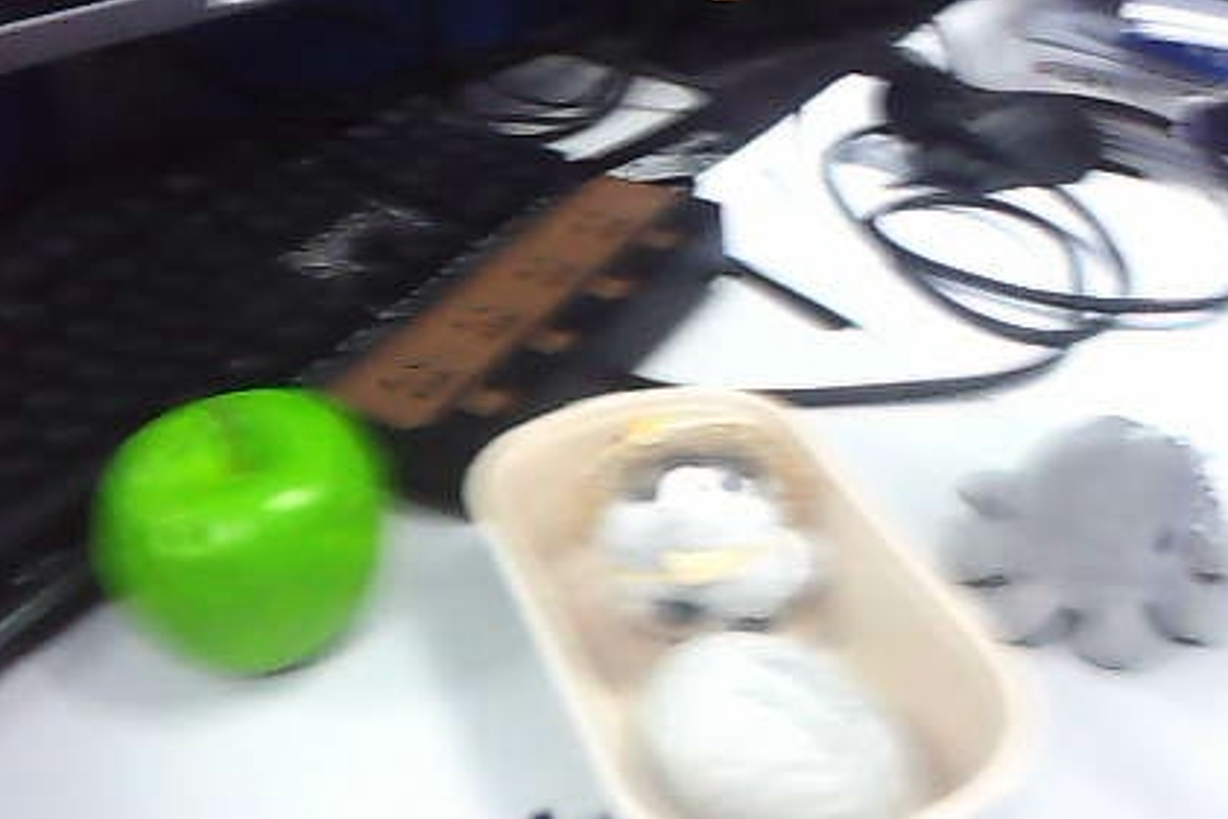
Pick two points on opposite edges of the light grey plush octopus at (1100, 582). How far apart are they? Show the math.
Physical size: about 7.4 cm
Opposite edges: (1050, 441), (1130, 667)
Apparent size = sqrt((1130 - 1050)^2 + (667 - 441)^2) = 240 px
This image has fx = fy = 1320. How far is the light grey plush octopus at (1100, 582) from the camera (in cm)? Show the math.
Distance = focal length * physical size / apparent size = 1320 * 7.4 / 240 = 40.7 cm
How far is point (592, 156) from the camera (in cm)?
71.1
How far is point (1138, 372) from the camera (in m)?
0.553
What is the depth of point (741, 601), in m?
0.390
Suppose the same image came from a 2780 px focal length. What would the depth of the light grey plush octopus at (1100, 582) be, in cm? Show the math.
Distance = focal length * physical size / apparent size = 2780 * 7.4 / 240 = 85.7 cm
